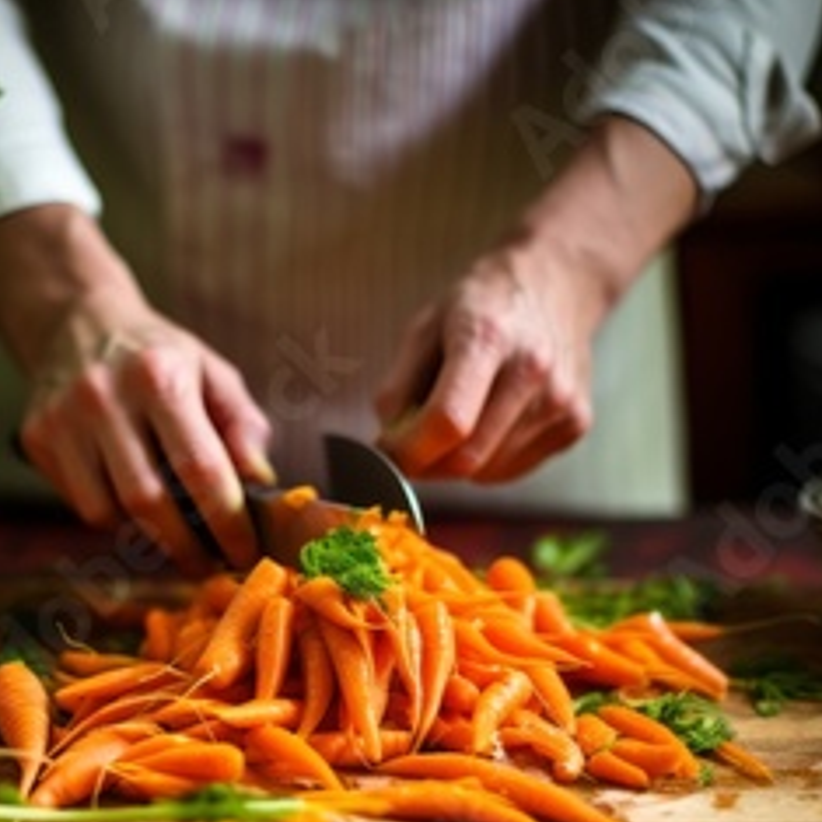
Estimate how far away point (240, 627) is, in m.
0.964
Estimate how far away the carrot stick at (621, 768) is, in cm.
91.3
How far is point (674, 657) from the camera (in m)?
1.000
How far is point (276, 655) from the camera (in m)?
0.950
